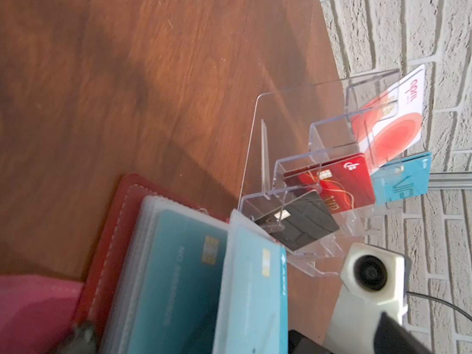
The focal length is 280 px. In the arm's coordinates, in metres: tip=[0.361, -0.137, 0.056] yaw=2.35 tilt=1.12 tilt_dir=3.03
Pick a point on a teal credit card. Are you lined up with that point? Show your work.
Teal credit card: pixel (250, 344)
Where the gripper would land if lowered straight down: (233, 334)
Gap right in the image ≈ 0.008 m
Gap up in the image ≈ -0.005 m
Image right, in the arm's axes = (cos(yaw), sin(yaw)) = (cos(2.35), sin(2.35)) = (-0.703, 0.711)
Image up, in the arm's axes = (-sin(yaw), cos(yaw)) = (-0.711, -0.703)
Move = gap right * image right + gap up * image up = 0.008 * (-0.703, 0.711) + (-0.005) * (-0.711, -0.703) = (-0.002, 0.009) m
Target = tip + move = (0.361, -0.137) + (-0.002, 0.009) = (0.359, -0.128) m
Length of the move = sqrt((-0.002)^2 + 0.009^2) = 0.009 m
Lined up (within 0.02 m)? 0.009 < 0.02, so yes
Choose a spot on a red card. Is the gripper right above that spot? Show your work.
Red card: pixel (343, 176)
Where the gripper would land if lowered straight down: (233, 334)
Gap right in the image ≈ 0.123 m
Gap up in the image ≈ 0.060 m
Image right, in the arm's axes = (cos(yaw), sin(yaw)) = (cos(2.35), sin(2.35)) = (-0.703, 0.711)
Image up, in the arm's axes = (-sin(yaw), cos(yaw)) = (-0.711, -0.703)
Move = gap right * image right + gap up * image up = 0.123 * (-0.703, 0.711) + 0.060 * (-0.711, -0.703) = (-0.129, 0.045) m
Target = tip + move = (0.361, -0.137) + (-0.129, 0.045) = (0.232, -0.092) m
Length of the move = sqrt((-0.129)^2 + 0.045^2) = 0.137 m
Lined up (within 0.02 m)? 0.137 >= 0.02, so no
